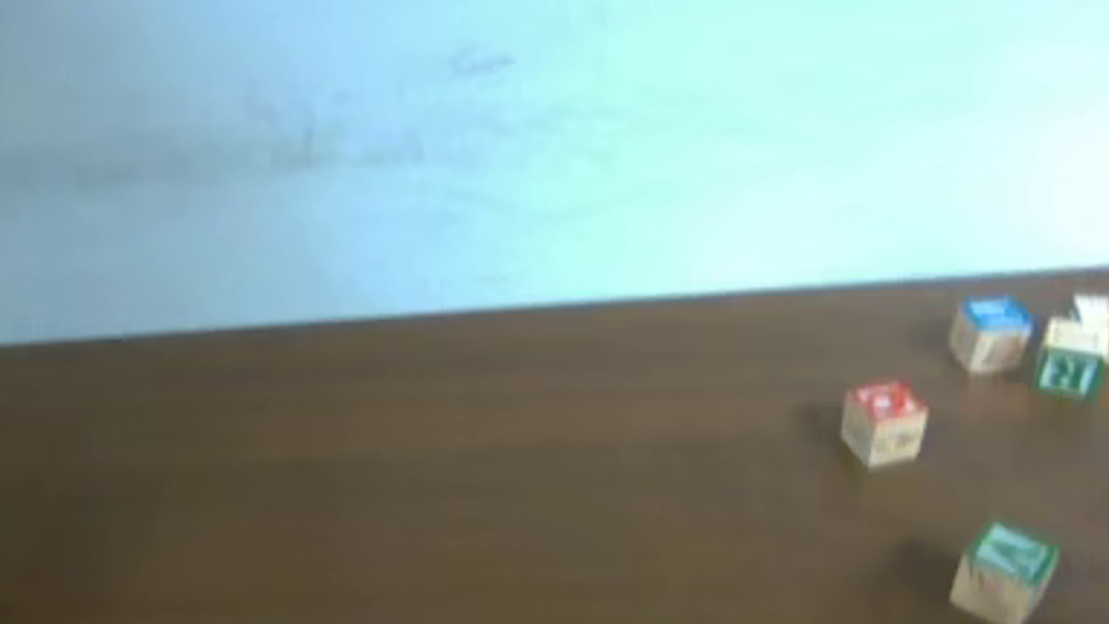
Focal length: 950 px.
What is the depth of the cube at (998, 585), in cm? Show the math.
Actual size ≈ 3.9 cm
Edge pixels: (983, 616), (1023, 536)
Size in the image = sqrt((1023 - 983)^2 + (616 - 536)^2) = 89 px
Depth = focal length * actual size / size in the image = 950 * 3.9 / 89 = 41.6 cm
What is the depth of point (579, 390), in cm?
57.9
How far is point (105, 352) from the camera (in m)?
0.68
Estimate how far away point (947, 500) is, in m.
0.47
